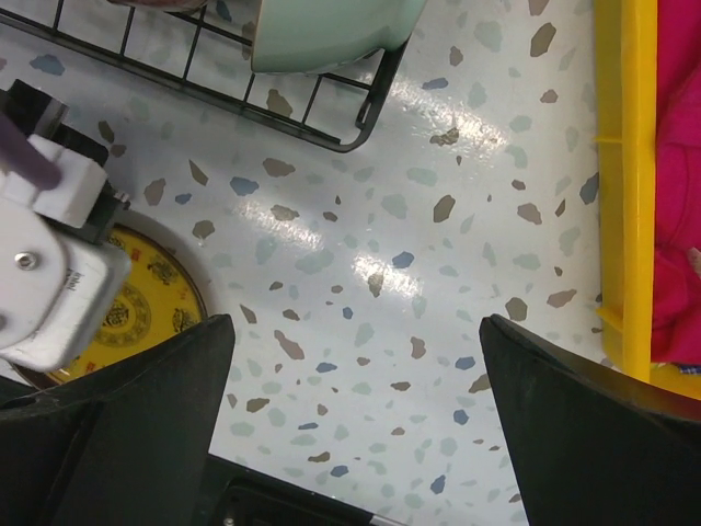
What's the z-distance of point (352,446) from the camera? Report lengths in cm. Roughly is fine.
approx. 36 centimeters
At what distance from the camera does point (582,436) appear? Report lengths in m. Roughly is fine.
approx. 0.08 meters
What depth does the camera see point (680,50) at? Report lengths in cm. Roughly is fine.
approx. 21 centimeters
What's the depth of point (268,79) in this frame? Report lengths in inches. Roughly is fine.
approx. 11 inches
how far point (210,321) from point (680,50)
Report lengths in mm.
approx. 251 millimeters
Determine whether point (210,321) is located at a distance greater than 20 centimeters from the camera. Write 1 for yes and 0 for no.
0
